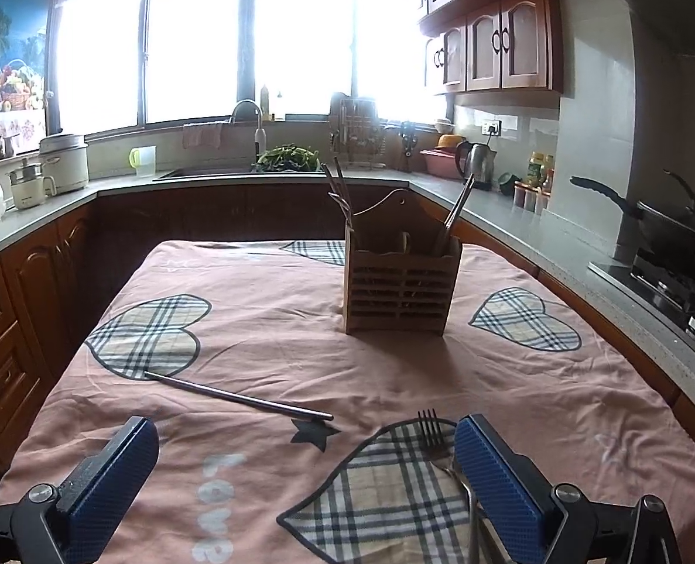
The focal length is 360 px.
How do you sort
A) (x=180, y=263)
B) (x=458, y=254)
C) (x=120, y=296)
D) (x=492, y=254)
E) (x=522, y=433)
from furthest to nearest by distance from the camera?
(x=492, y=254), (x=180, y=263), (x=120, y=296), (x=458, y=254), (x=522, y=433)

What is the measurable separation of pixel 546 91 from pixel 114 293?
2.02 meters

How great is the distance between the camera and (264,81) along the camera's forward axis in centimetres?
192.7

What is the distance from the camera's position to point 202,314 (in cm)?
48.4

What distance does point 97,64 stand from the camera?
63.27 inches

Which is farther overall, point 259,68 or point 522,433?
point 259,68

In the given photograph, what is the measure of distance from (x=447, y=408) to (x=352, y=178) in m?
1.31

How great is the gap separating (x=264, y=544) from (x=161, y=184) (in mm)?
1509

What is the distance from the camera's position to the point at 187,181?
137.7 cm

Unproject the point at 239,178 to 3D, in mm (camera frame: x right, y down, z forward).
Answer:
(-442, -443, 1427)

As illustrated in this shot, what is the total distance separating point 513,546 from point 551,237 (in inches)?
40.05

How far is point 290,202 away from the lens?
152.0 cm

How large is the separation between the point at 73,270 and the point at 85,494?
4.908 ft

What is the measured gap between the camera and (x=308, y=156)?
1.69 m

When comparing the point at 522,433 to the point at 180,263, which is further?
the point at 180,263

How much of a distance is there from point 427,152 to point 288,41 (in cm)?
108.9

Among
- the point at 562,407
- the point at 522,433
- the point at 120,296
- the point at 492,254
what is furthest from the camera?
the point at 492,254

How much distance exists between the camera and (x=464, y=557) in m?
0.20

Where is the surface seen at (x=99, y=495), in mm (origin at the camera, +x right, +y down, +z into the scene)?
(-58, 50, 59)

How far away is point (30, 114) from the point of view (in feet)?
4.52

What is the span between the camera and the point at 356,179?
1531 millimetres

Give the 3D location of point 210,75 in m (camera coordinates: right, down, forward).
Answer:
(-0.789, -1.294, 1.850)
